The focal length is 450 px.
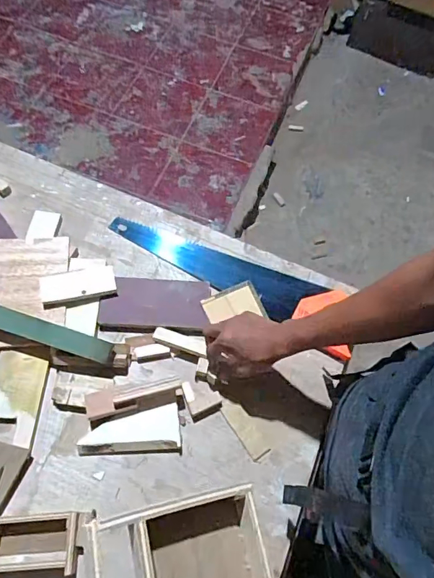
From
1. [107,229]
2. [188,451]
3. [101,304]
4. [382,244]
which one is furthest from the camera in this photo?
[382,244]

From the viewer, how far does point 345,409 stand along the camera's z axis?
544mm

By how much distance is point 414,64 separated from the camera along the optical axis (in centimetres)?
215.0

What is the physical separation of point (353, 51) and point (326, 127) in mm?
470

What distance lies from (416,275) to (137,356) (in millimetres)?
459

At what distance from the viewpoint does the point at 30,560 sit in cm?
61.0

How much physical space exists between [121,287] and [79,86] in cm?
141.8

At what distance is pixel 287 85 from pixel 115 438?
5.569ft

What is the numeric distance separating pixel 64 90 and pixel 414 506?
195.4cm

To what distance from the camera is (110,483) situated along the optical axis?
67.2 cm

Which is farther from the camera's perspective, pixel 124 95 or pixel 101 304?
pixel 124 95

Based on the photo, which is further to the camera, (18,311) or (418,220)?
(418,220)

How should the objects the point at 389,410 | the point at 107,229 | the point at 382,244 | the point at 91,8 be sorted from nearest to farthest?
the point at 389,410 < the point at 107,229 < the point at 382,244 < the point at 91,8

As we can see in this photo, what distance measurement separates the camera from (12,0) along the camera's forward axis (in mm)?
1984

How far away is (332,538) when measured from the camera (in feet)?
1.646

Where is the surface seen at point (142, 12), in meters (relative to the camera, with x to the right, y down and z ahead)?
(-0.342, -1.263, 2.037)

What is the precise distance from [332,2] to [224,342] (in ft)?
6.994

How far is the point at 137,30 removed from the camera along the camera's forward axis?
6.573ft

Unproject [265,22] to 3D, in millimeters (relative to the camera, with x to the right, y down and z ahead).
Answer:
(217, -1207, 2015)

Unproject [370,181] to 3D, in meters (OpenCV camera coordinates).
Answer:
(0.644, -0.451, 1.870)

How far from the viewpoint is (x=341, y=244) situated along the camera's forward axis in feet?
5.624

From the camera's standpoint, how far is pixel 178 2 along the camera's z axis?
2.072 meters
